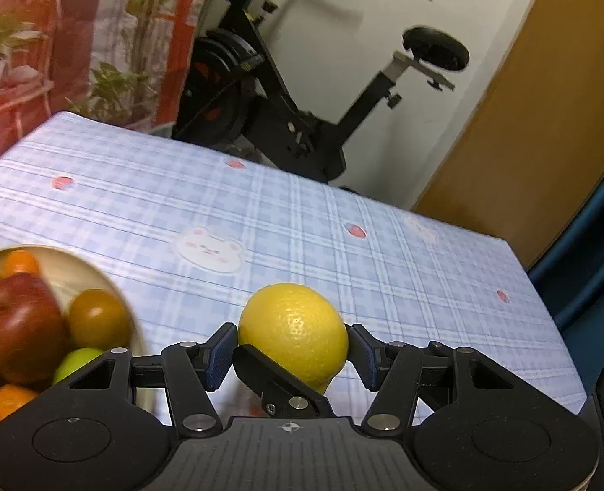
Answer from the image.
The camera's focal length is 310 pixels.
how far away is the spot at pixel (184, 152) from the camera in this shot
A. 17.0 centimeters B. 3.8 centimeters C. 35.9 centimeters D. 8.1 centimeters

C

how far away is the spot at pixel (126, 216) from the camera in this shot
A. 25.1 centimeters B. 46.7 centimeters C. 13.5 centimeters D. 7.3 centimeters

A

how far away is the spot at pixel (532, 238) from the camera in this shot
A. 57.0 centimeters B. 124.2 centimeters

A

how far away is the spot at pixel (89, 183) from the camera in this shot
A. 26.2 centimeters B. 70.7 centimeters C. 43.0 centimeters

A

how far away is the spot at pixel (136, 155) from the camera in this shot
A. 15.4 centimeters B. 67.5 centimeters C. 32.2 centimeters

C

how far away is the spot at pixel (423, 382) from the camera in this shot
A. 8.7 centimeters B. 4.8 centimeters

A

